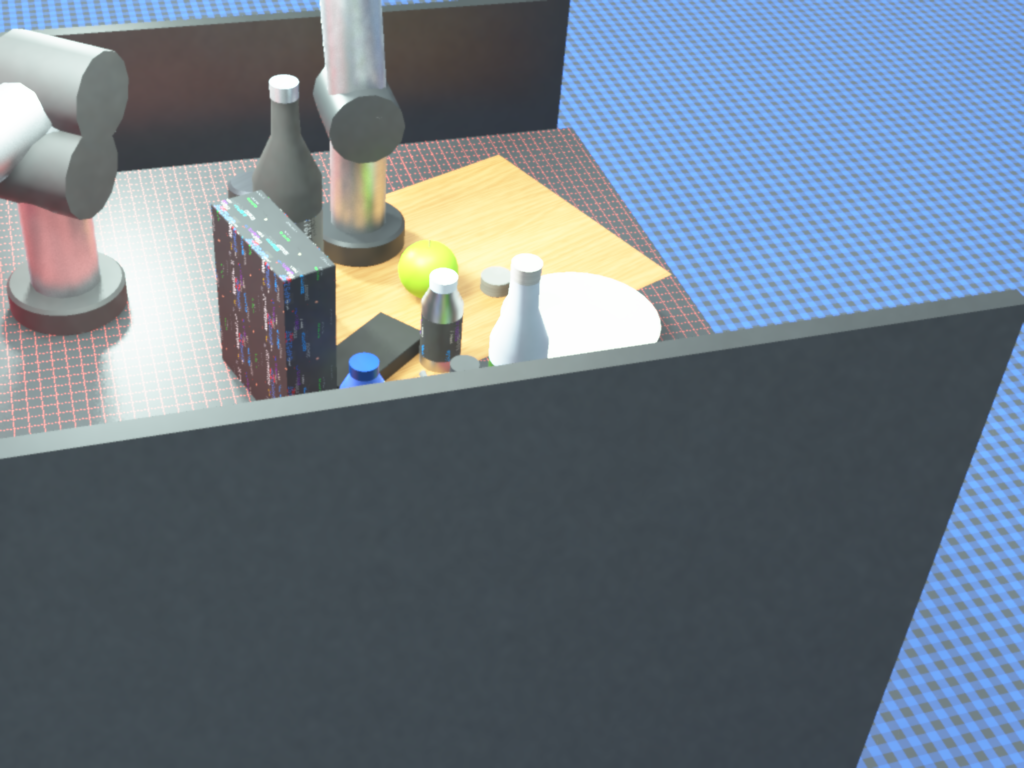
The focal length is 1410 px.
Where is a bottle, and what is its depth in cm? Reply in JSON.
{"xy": [441, 322], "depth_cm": 155.3}
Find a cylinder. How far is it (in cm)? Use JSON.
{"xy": [495, 281], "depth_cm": 170.9}
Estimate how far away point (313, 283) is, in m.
1.39
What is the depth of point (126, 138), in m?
1.94
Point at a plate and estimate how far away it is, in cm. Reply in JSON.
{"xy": [593, 314], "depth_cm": 169.9}
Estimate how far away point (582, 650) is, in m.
1.25
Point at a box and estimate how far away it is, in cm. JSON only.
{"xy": [273, 300], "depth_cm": 139.9}
